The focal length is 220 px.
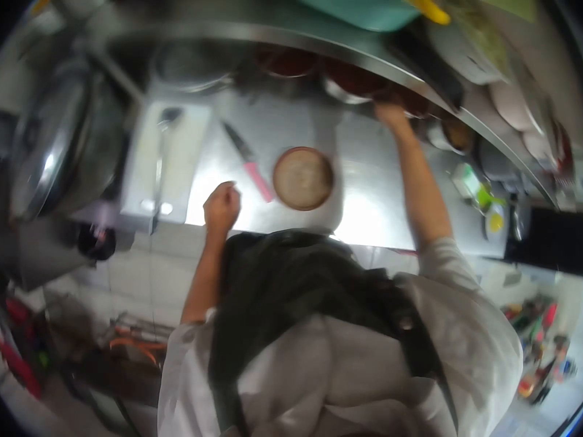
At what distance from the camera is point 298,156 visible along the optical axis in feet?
1.878

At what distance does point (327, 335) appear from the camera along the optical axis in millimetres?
196

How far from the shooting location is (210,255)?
0.486 meters

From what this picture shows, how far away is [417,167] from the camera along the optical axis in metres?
0.382

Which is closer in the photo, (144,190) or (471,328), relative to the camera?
(471,328)

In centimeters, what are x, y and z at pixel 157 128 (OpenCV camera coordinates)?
(-35.8, -23.8, 48.1)

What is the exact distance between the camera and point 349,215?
6.263 feet

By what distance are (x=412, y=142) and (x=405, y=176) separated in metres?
0.072

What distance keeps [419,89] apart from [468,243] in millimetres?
899

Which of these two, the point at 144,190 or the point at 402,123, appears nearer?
the point at 402,123

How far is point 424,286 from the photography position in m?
0.230

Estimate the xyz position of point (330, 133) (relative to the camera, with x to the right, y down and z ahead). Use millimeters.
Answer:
(117, -255, 631)

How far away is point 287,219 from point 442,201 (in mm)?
398

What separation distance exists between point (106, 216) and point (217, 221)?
0.968 metres

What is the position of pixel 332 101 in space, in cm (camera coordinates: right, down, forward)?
(12.2, -35.6, 60.5)

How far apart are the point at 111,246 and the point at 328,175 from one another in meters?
1.354

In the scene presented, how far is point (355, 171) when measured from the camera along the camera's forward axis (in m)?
1.659

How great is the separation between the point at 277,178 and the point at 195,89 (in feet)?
1.144

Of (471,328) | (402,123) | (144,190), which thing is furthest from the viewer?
(144,190)

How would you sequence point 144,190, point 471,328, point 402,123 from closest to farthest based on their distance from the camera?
point 471,328
point 402,123
point 144,190

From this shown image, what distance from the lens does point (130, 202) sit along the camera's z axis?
54.3 centimetres

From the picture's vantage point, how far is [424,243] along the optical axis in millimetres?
348
